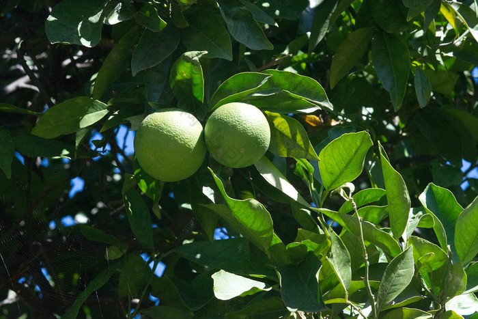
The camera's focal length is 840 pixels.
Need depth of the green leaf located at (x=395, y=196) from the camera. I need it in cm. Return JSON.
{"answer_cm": 82.4}
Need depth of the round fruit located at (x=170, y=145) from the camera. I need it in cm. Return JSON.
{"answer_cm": 79.4}
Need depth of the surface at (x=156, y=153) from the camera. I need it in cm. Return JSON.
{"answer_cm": 80.0}
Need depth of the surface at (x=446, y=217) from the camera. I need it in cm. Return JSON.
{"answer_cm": 92.1}
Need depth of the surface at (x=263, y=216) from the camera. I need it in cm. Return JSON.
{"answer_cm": 80.0}
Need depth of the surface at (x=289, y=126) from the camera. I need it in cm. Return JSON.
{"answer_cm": 87.3}
